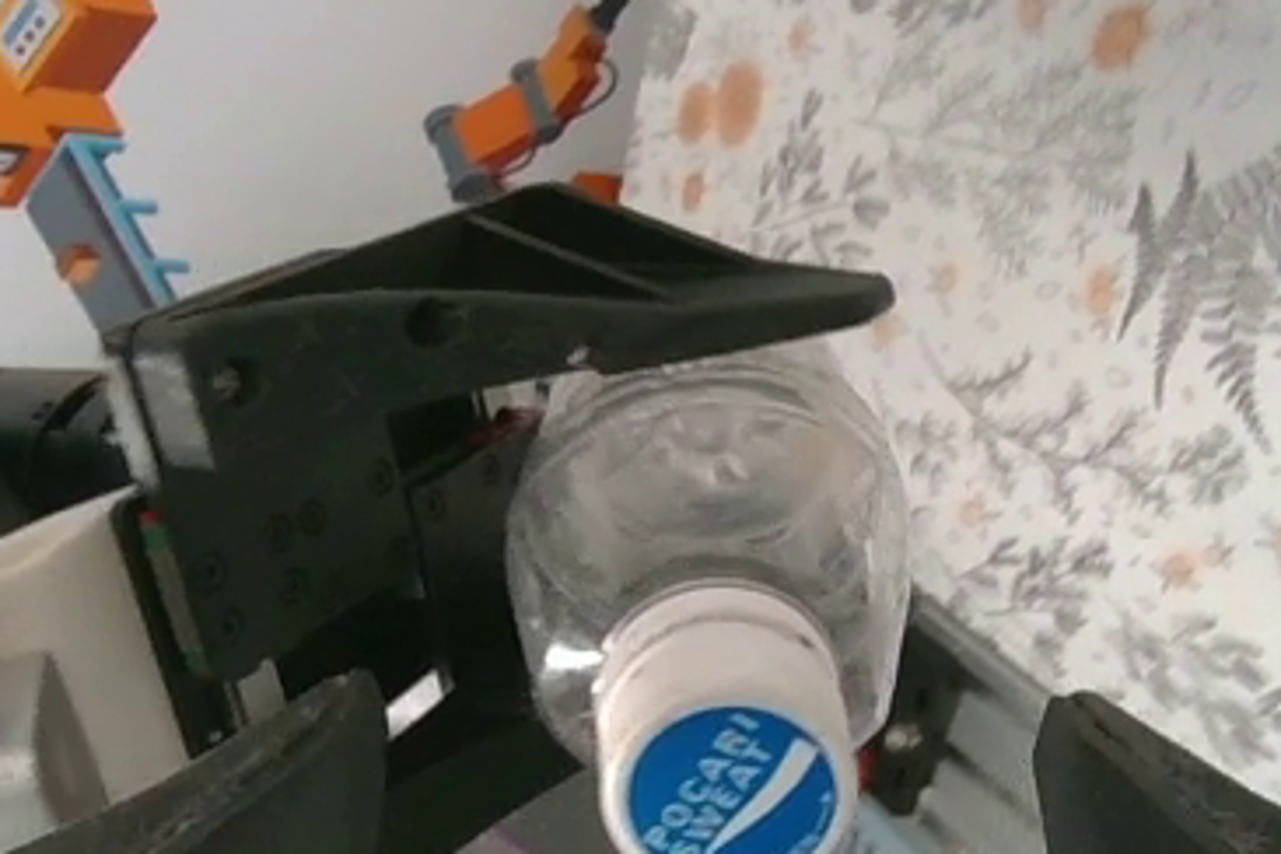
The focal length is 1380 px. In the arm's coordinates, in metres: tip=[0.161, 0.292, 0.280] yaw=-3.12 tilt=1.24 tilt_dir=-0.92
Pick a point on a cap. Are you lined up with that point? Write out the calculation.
Cap: at (722, 715)
Spot straight below the gripper: (733, 708)
Gap right in the image ≈ -0.001 m
Gap up in the image ≈ -0.001 m
Image right, in the arm's axes = (cos(yaw), sin(yaw)) = (cos(-3.12), sin(-3.12)) = (-1.000, -0.022)
Image up, in the arm's axes = (-sin(yaw), cos(yaw)) = (0.022, -1.000)
Move = gap right * image right + gap up * image up = -0.001 * (-1.000, -0.022) + (-0.001) * (0.022, -1.000) = (0.001, 0.001) m
Goal = tip + move = (0.161, 0.292) + (0.001, 0.001) = (0.162, 0.293) m
Length of the move = sqrt(0.001^2 + 0.001^2) = 0.001 m
Lined up (within 0.02 m)? 0.001 < 0.02, so yes
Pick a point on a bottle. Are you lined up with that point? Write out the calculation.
Bottle: at (705, 523)
Spot straight below the gripper: (733, 708)
Gap right in the image ≈ -0.034 m
Gap up in the image ≈ 0.021 m
Image right, in the arm's axes = (cos(yaw), sin(yaw)) = (cos(-3.12), sin(-3.12)) = (-1.000, -0.022)
Image up, in the arm's axes = (-sin(yaw), cos(yaw)) = (0.022, -1.000)
Move = gap right * image right + gap up * image up = -0.034 * (-1.000, -0.022) + 0.021 * (0.022, -1.000) = (0.034, -0.020) m
Goal = tip + move = (0.161, 0.292) + (0.034, -0.020) = (0.195, 0.272) m
Length of the move = sqrt(0.034^2 + (-0.020)^2) = 0.039 m
Lined up (within 0.02 m)? 0.039 >= 0.02, so no
